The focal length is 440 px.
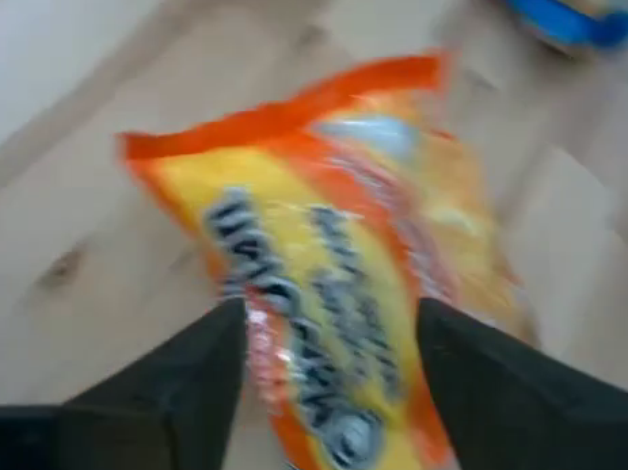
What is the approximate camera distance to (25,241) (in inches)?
5.65

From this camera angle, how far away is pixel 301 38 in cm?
20.2

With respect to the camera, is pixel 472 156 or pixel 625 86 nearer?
pixel 472 156

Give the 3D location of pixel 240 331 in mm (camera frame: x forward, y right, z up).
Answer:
(97, -16, -21)

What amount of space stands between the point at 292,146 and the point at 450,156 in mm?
54

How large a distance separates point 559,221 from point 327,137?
148 millimetres

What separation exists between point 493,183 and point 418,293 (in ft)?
0.371

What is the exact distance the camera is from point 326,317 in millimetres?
115

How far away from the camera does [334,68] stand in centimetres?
20.3

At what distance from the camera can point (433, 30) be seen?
9.00 inches

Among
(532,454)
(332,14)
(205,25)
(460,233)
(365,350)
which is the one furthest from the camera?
(332,14)

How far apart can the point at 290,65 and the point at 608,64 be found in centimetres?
19.7

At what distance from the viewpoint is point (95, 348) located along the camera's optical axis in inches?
5.57

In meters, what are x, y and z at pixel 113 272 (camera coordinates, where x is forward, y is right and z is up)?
(0.150, -0.070, -0.013)

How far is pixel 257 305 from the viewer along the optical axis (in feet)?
0.376

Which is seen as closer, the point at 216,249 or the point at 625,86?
the point at 216,249

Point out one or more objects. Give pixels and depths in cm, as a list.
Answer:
- packet (328,290): 11.6 cm

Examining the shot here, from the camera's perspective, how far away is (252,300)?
115mm
